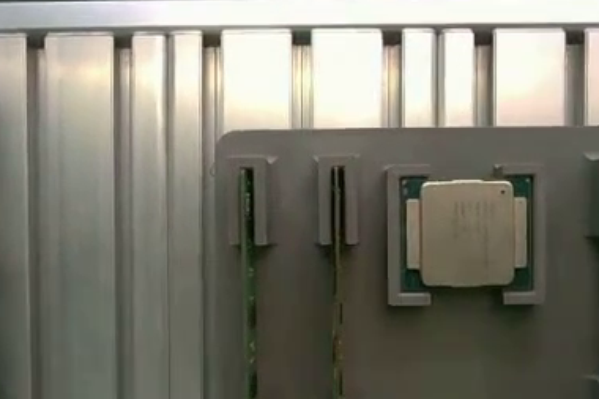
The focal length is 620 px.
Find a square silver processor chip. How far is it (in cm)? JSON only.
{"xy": [468, 215], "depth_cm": 25.3}
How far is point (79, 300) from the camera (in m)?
0.28
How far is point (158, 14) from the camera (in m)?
0.27
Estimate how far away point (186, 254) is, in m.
0.28
